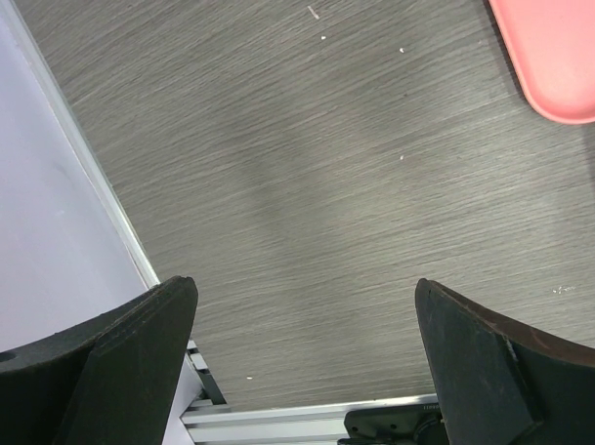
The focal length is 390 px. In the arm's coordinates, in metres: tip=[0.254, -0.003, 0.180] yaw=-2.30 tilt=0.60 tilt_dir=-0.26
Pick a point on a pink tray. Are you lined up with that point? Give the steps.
Pink tray: at (565, 44)
Going straight down, the gripper lands at: (370, 189)
Offset right in the picture ≈ 0.114 m
Offset up in the picture ≈ 0.099 m
Picture right, in the arm's axes = (cos(yaw), sin(yaw)) = (cos(-2.30), sin(-2.30)) = (-0.666, -0.746)
Picture up, in the arm's axes = (-sin(yaw), cos(yaw)) = (0.746, -0.666)
Move = offset right × picture right + offset up × picture up = 0.114 × (-0.666, -0.746) + 0.099 × (0.746, -0.666) = (-0.002, -0.151) m
New position = tip + move = (0.254, -0.003) + (-0.002, -0.151) = (0.252, -0.154) m
Distance to move = √((-0.002)² + (-0.151)²) = 0.151 m
Lined up (within 0.02 m)? 0.151 ≥ 0.02, so no
